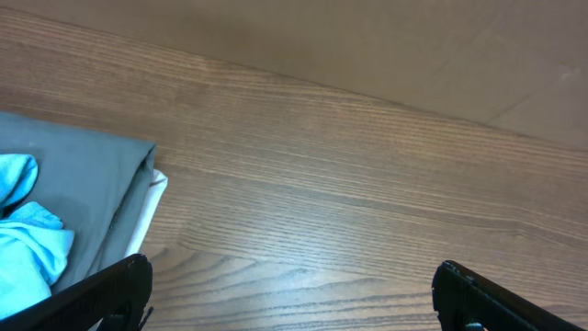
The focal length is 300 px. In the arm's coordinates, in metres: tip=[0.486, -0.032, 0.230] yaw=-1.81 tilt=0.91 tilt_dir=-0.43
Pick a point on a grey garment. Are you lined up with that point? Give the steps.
Grey garment: at (90, 188)
Going straight down, the gripper lands at: (239, 293)
Gap right in the image ≈ -0.130 m
Gap up in the image ≈ 0.074 m
Image right, in the arm's axes = (cos(yaw), sin(yaw)) = (cos(-1.81), sin(-1.81)) = (-0.237, -0.972)
Image up, in the arm's axes = (-sin(yaw), cos(yaw)) = (0.972, -0.237)
Move = gap right * image right + gap up * image up = -0.130 * (-0.237, -0.972) + 0.074 * (0.972, -0.237) = (0.103, 0.109) m
Target = tip + move = (0.486, -0.032) + (0.103, 0.109) = (0.589, 0.077) m
Distance to move = sqrt(0.103^2 + 0.109^2) = 0.150 m
Lined up (within 0.02 m)? 0.150 >= 0.02, so no
